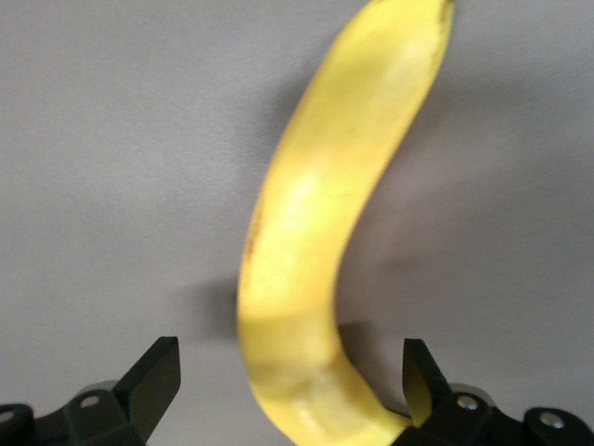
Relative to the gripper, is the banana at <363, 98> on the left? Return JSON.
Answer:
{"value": false}
